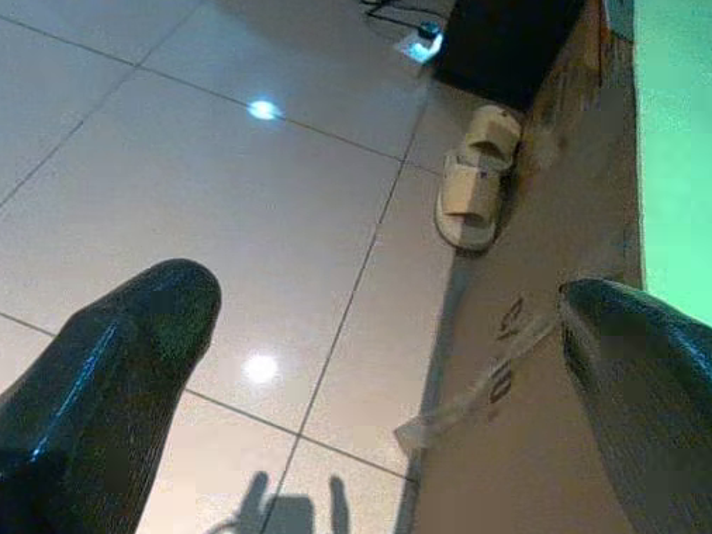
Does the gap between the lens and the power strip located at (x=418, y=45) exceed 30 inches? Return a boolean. true
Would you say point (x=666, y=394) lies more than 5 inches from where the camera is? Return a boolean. false
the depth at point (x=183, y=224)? Close to 35.1 inches.
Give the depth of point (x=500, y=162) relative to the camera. That's 38.8 inches.
